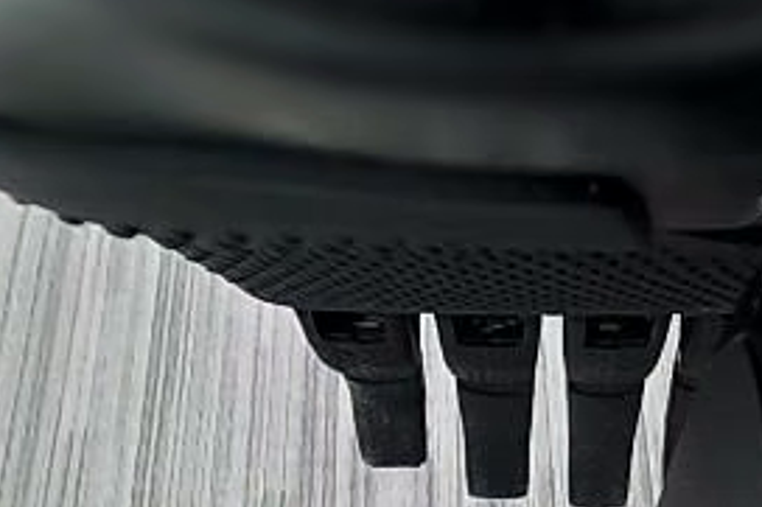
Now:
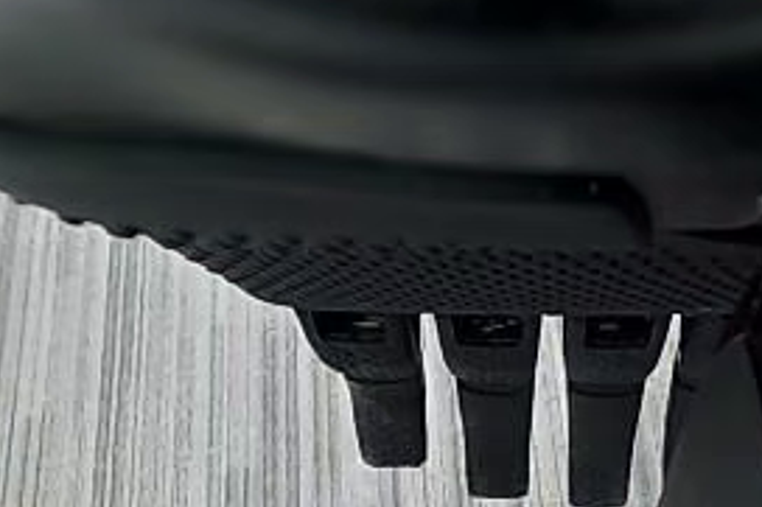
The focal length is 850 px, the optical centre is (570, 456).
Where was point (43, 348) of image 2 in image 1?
[89, 364]
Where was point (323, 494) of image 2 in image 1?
out of view
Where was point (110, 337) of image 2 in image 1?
[155, 355]
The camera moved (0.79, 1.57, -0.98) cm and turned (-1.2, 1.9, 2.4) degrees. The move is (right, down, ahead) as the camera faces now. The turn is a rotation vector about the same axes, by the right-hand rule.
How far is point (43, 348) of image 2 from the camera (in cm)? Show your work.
Match in image 1: (89, 364)
Lens distortion: small
With the camera's turn undone = (89, 364) rotated by (1.2, -1.9, -2.4) degrees = (46, 365)
Shift in y = 365 - 348 = 17 px
Pixels from centre = 365 - 456 = -91 px
Depth = (focal length × move down - pixels from centre × move ahead) / shift = (850 × 1.57 - (-91) × (-0.98)) / 17 = (1334.5 - 89.18) / 17 = 1245.32 / 17 = 73.3 cm
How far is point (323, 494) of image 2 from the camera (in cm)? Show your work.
Match in image 1: out of view, so can't triangulate
Estimated depth ≈ 65.4 cm
